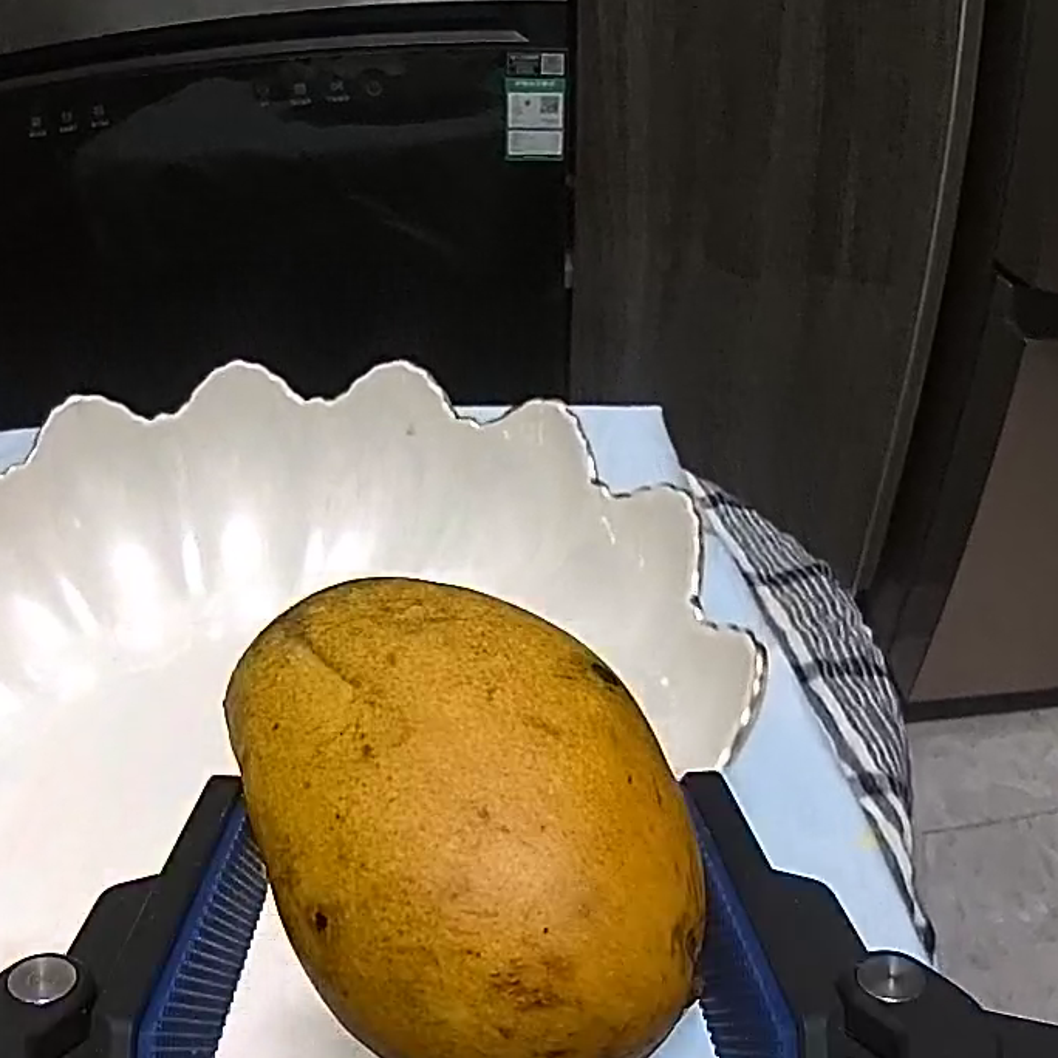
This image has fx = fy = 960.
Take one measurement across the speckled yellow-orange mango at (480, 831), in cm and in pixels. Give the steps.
Physical size ≈ 4.4 cm
Edges: (275, 898), (668, 771)
Size in pixels = √((668 - 275)² + (898 - 771)²) = 413 px
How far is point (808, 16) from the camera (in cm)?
61.1
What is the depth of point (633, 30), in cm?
62.4
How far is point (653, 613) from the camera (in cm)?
26.1
